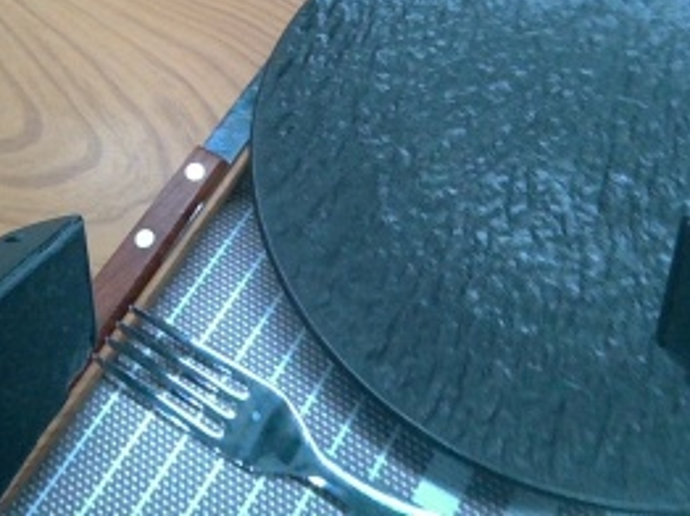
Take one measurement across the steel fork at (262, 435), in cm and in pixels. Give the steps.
Actual size ≈ 2.2 cm
Endpoints: (243, 467), (286, 398)
Size in the image = √((286 - 243)² + (467 - 398)²) = 81 px
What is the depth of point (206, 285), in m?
0.186
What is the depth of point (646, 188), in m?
0.182
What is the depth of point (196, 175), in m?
0.189
